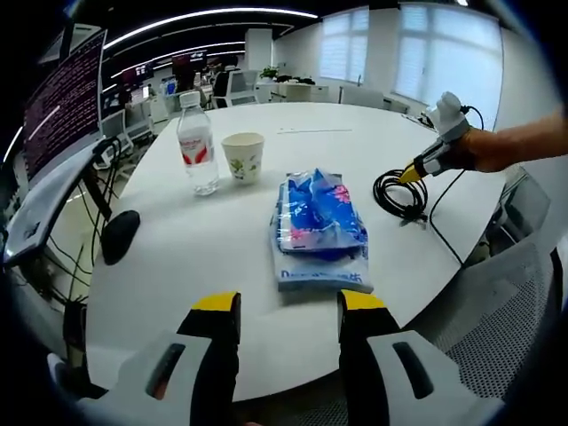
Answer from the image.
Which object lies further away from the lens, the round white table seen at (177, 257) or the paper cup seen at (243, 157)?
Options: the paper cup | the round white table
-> the paper cup
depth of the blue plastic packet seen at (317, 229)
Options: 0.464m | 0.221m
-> 0.221m
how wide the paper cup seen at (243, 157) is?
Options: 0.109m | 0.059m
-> 0.059m
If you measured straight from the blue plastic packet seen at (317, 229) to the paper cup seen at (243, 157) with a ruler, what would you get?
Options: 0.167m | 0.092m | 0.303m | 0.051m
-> 0.167m
